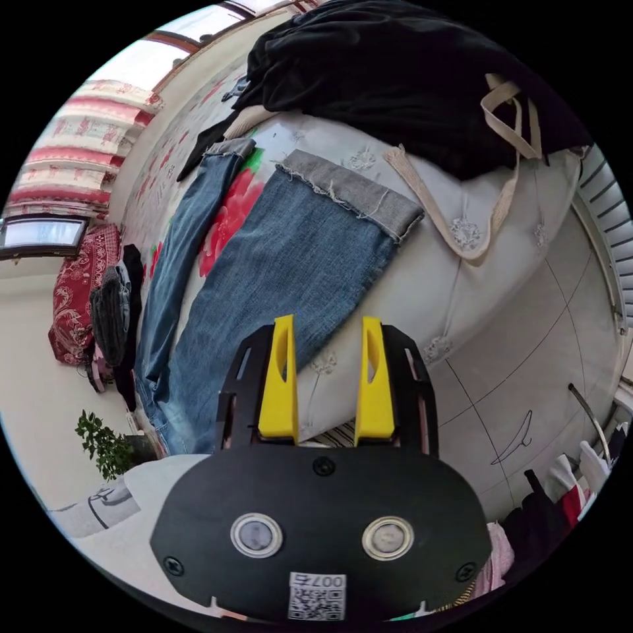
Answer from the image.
the spot at x=242, y=161 or the spot at x=421, y=470 nearer camera ... spot at x=421, y=470
the spot at x=390, y=410 observed depth (centimetres) ... 6.5
range to the spot at x=392, y=168 (centimetres) ... 19.2
the spot at x=215, y=194 depth estimate (centimetres) ... 34.3
the spot at x=203, y=258 depth (from camera) (centimetres) ... 37.8
